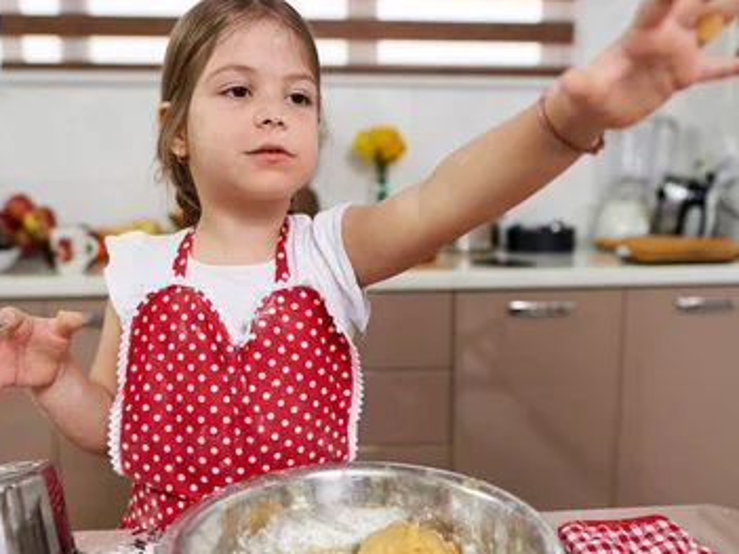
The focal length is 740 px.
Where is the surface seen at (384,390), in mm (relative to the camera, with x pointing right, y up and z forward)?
(34, -270, 1742)

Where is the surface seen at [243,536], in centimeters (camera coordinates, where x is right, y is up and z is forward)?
(-10, -21, 57)

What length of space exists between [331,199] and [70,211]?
2.45 ft

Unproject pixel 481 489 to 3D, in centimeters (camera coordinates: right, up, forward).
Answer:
(9, -17, 58)

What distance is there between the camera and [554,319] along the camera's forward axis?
1.75 meters

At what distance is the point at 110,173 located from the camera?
6.90 ft

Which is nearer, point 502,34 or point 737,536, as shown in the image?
point 737,536

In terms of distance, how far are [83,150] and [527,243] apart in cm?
126

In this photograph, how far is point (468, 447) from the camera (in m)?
1.78

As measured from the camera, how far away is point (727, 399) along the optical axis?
1837 millimetres

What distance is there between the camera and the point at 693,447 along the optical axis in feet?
6.09

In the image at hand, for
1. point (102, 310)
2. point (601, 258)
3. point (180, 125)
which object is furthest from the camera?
point (601, 258)

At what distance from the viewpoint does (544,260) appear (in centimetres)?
189

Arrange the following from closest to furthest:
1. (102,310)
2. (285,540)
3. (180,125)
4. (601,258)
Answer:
1. (285,540)
2. (180,125)
3. (102,310)
4. (601,258)

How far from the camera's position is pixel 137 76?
205 cm

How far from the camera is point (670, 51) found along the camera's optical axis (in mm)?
498

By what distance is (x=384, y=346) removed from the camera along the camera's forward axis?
1.72 m

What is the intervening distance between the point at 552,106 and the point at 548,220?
68.9 inches

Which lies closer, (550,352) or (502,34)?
(550,352)

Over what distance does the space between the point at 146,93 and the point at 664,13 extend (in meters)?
1.82

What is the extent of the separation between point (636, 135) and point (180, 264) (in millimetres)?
1689

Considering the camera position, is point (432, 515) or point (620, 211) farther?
point (620, 211)

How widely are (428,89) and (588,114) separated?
169cm
